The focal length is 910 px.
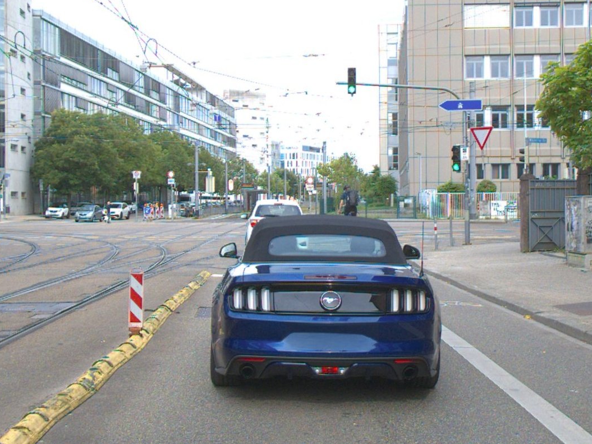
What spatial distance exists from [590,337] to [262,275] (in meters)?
4.84

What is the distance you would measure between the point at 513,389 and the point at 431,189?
69575 millimetres

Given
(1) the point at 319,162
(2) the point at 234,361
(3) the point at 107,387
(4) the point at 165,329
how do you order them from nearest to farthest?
1. (2) the point at 234,361
2. (3) the point at 107,387
3. (4) the point at 165,329
4. (1) the point at 319,162

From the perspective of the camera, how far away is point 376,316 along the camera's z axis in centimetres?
660

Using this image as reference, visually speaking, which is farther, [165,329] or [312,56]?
[312,56]

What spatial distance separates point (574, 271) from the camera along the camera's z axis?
1713 cm

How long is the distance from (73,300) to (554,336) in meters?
7.48

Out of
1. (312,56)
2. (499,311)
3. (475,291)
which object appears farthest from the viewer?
(312,56)

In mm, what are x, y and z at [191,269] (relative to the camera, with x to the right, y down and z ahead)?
(-2270, 992, 19892)

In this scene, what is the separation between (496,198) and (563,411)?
225ft

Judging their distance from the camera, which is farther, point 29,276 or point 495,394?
point 29,276

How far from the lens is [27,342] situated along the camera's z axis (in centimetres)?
1002

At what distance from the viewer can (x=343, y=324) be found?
6.48 m

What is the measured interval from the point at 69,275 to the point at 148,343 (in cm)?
987

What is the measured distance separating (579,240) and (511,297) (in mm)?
4797

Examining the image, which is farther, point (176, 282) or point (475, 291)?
point (176, 282)

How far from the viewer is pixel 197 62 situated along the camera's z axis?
26.6m

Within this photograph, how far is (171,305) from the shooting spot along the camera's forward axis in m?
12.8

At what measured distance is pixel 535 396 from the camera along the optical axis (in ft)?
24.1

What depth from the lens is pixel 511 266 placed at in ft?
62.9

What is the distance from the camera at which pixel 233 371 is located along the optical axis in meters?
6.61

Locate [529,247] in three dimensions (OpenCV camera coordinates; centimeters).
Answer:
(604, 63, 2327)

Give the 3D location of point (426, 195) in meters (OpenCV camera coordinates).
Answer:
(11.00, -2.15, 75.85)
